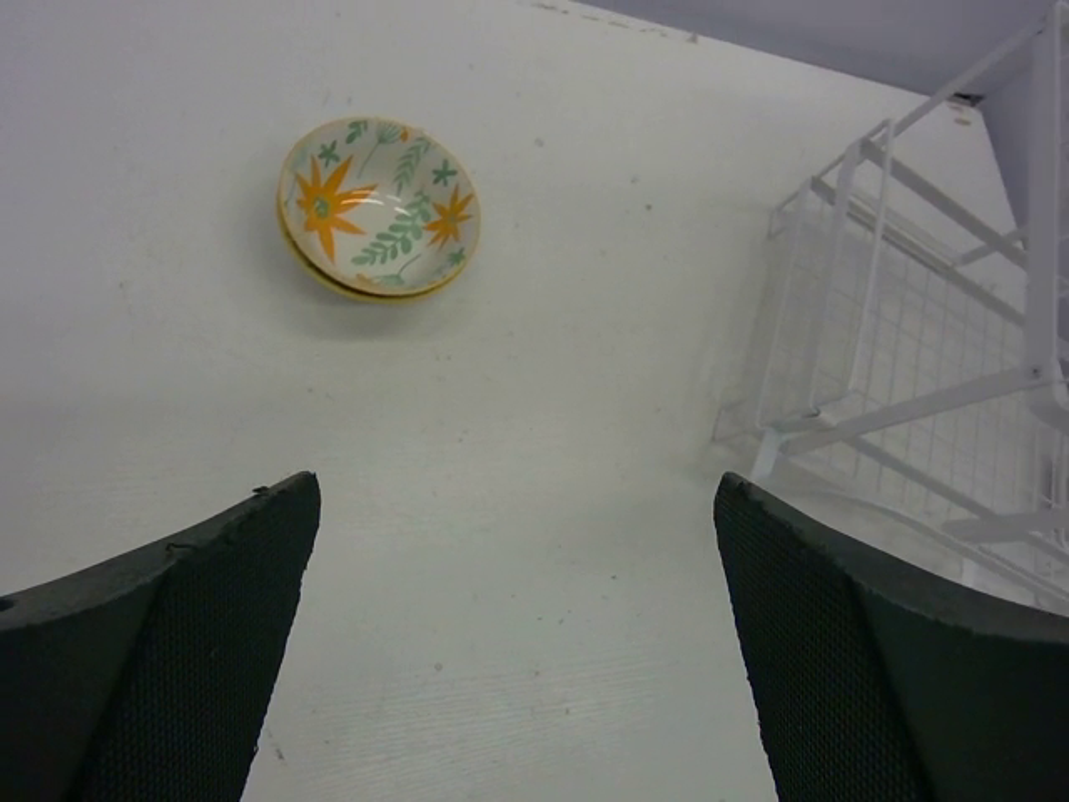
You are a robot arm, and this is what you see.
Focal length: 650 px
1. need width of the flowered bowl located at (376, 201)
about 121 mm
